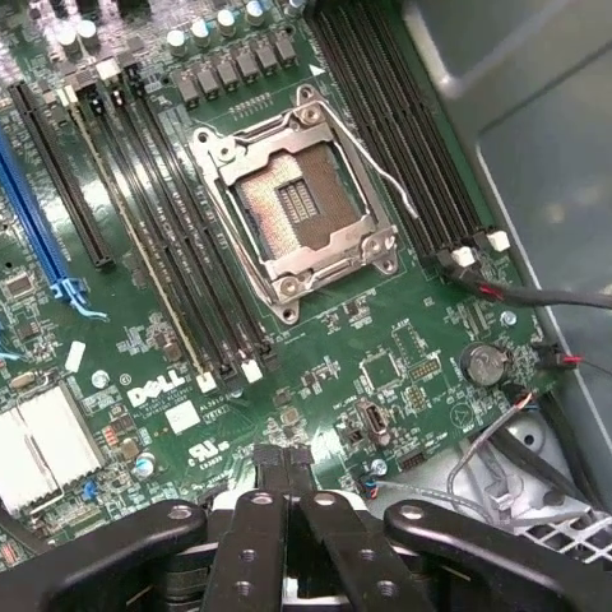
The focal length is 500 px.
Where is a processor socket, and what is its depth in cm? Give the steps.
Pixel: (302, 216)
Opposite edges: (258, 124), (334, 280)
Apparent size = sqrt((334 - 258)**2 + (280 - 124)**2) = 174 px
Physical size ~ 8.3 cm
Distance = focal length * physical size / apparent size = 500 * 8.3 / 174 = 23.9 cm
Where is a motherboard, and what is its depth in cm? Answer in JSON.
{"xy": [154, 230], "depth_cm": 23.2}
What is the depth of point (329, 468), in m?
0.244
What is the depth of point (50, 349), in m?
0.230
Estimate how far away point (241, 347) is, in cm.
23.5
